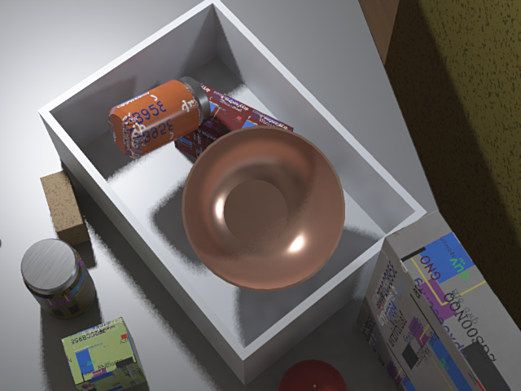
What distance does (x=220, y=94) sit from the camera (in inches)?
42.49

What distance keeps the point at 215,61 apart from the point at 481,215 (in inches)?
20.91

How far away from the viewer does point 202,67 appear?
46.40 inches

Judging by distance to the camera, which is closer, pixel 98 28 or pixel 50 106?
pixel 50 106

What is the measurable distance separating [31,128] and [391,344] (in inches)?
21.51

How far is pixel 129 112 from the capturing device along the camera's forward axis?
97.1cm

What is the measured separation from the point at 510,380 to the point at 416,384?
192 millimetres

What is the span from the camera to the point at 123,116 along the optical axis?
38.24 inches

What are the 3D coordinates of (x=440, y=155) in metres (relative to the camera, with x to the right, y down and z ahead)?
(0.320, -0.072, 1.561)

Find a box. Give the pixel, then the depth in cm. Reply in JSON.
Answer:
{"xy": [104, 358], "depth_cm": 92.7}

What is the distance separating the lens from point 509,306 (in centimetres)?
140.2

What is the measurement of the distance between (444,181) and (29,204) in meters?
0.779

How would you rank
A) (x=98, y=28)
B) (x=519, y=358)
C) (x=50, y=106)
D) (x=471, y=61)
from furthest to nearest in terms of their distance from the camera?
1. (x=471, y=61)
2. (x=98, y=28)
3. (x=50, y=106)
4. (x=519, y=358)

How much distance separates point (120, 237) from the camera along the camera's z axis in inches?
42.53

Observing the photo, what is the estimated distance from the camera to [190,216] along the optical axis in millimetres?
982

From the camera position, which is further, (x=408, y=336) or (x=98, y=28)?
(x=98, y=28)

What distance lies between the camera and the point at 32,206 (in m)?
1.098

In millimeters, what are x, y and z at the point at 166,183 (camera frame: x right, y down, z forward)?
(-119, -15, 1107)
